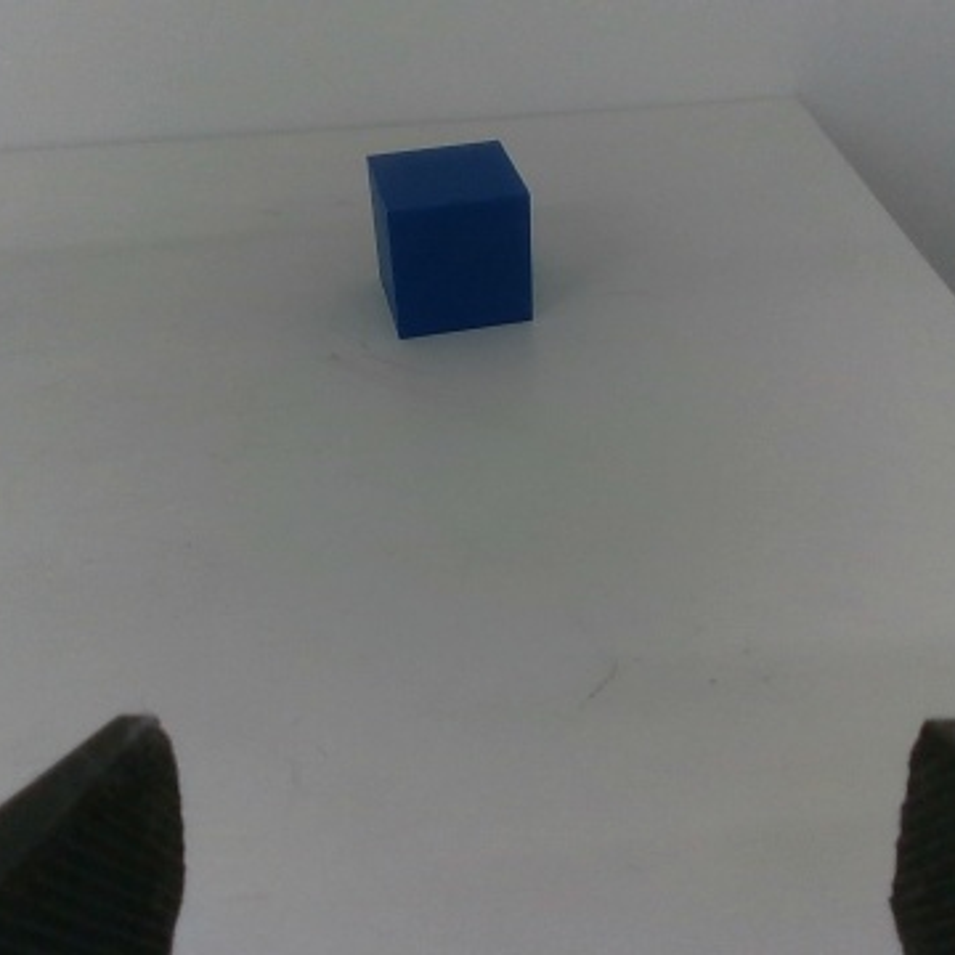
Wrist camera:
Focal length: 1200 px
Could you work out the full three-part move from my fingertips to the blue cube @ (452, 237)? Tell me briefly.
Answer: Go 0.018 m to the left, 0.003 m up and 0.328 m forward.
